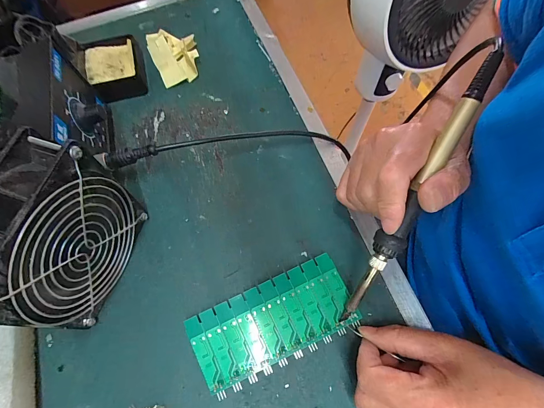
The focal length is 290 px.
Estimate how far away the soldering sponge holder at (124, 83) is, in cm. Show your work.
Opposite edges: (108, 39), (122, 100)
Real size ≈ 7.4 cm
Apparent size = √((122 − 108)² + (100 − 39)²) = 63 px
Distance from the camera = focal length × real size ÷ apparent size = 290 × 7.4 ÷ 63 = 34.1 cm
